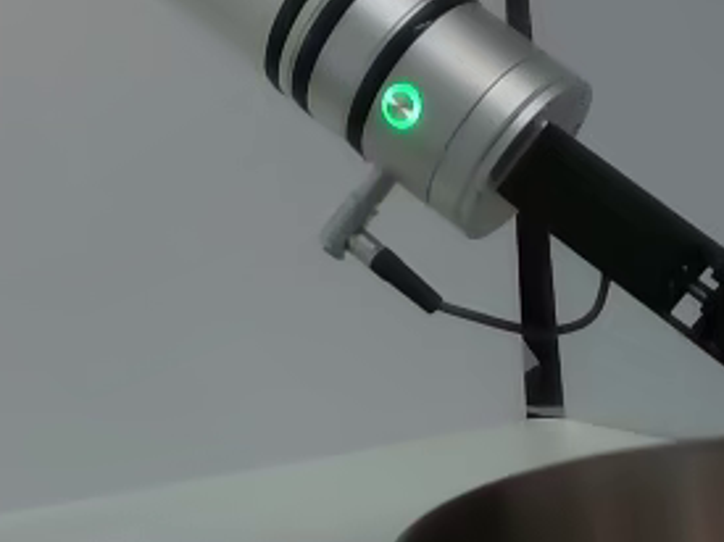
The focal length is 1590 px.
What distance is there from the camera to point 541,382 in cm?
101.6

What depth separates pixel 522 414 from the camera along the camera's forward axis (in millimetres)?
1017

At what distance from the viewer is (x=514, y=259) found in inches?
39.59

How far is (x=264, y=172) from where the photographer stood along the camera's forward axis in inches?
36.43

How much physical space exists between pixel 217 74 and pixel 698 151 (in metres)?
0.268

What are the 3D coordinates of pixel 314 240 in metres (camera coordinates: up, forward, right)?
(0.018, 0.942, -0.028)

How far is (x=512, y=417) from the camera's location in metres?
1.013

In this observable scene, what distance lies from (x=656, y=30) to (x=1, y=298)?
15.15 inches

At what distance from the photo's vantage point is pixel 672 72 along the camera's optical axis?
883 mm

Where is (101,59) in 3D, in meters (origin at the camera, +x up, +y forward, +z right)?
(0.116, 0.877, -0.143)

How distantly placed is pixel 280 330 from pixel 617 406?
0.206 meters

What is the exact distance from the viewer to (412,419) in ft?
3.208

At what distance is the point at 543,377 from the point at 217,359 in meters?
0.222

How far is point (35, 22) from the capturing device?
33.80 inches

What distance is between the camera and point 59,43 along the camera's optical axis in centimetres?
86.5

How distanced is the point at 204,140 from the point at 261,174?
41mm

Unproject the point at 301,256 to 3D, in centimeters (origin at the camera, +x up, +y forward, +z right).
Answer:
(0.9, 93.9, -3.6)

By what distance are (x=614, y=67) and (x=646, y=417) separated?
20.2 centimetres
